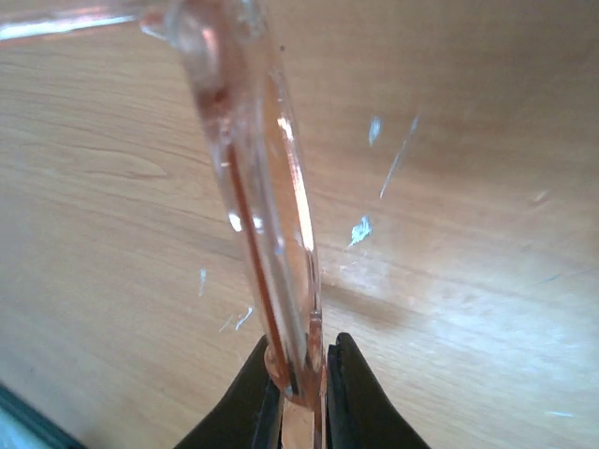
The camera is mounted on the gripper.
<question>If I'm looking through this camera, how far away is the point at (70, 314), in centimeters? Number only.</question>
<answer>28.7</answer>
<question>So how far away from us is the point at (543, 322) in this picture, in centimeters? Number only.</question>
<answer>12.0</answer>
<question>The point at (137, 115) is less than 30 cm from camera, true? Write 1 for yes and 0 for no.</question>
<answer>1</answer>
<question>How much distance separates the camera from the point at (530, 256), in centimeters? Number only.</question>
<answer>11.5</answer>
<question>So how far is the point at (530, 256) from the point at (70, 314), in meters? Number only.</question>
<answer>0.313</answer>
